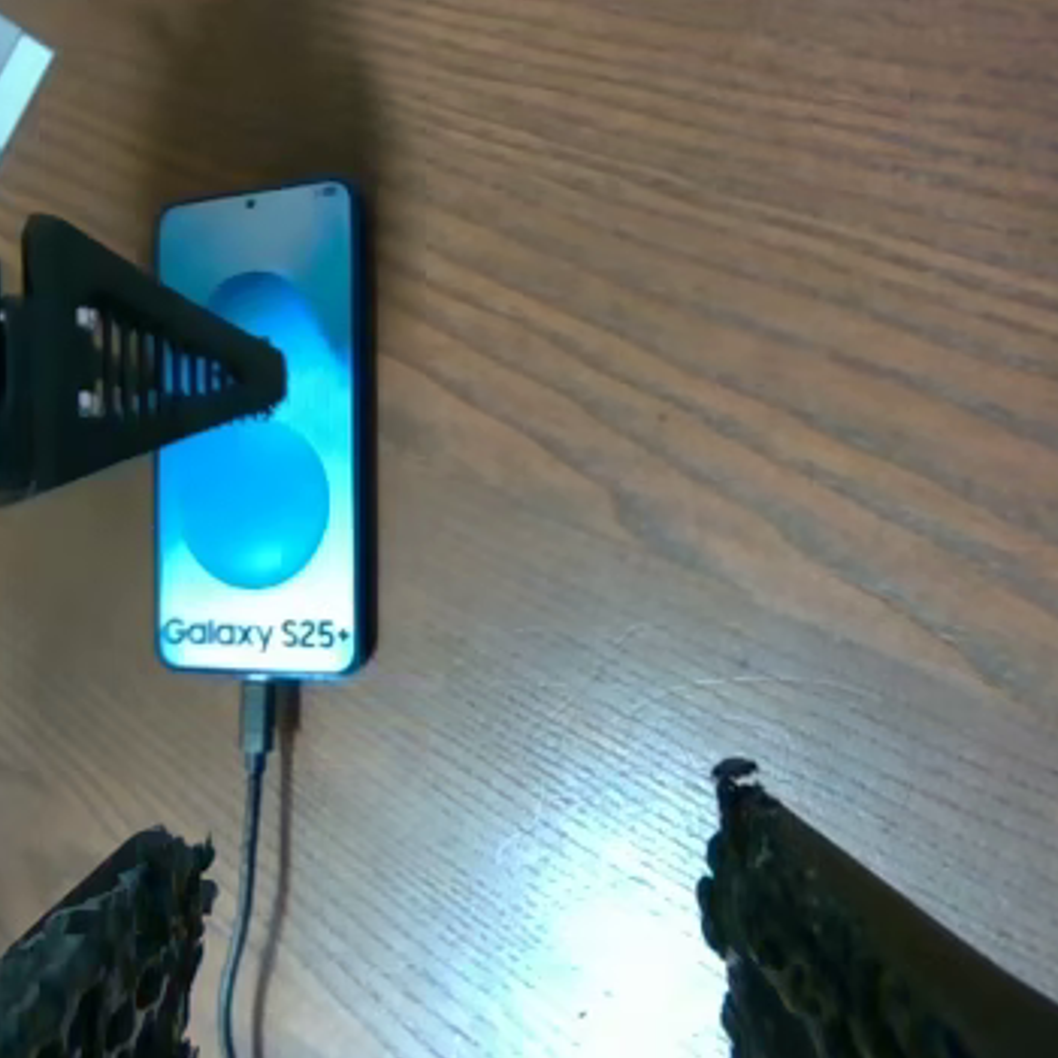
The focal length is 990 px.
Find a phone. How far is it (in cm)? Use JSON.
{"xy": [261, 249], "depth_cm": 31.8}
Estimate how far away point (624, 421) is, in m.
0.265
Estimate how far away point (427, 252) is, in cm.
29.9
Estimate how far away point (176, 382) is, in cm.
26.6
